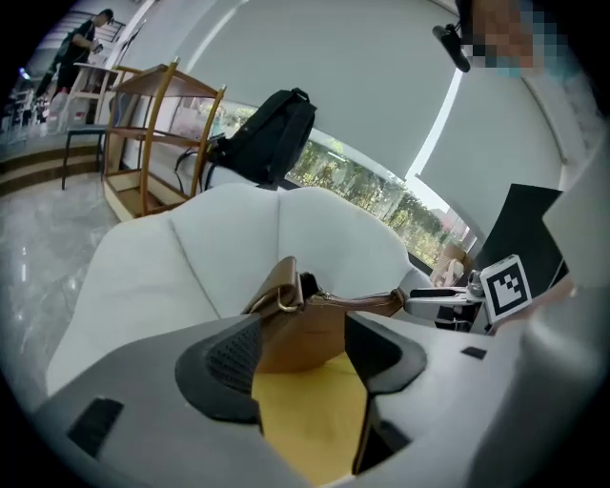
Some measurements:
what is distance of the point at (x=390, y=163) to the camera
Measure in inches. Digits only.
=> 23.9
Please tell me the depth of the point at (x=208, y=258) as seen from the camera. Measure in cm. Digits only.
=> 25.0
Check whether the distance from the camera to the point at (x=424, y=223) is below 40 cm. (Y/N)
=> N.
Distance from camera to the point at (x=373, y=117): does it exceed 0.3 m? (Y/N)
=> Y.
